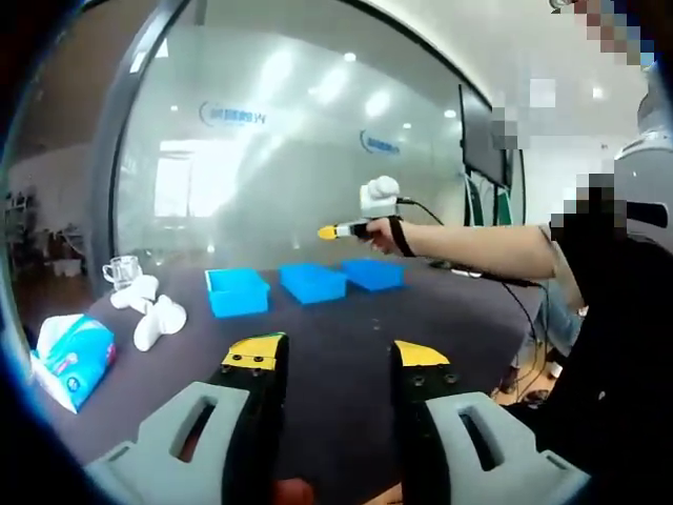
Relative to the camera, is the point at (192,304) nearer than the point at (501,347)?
no
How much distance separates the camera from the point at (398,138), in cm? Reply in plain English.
Seen from the camera, the point at (398,138) lies at a depth of 99.3 centimetres.
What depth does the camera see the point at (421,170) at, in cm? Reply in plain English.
From where the picture was taken, the point at (421,170) is about 111.2 centimetres away.
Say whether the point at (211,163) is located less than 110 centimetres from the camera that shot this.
yes
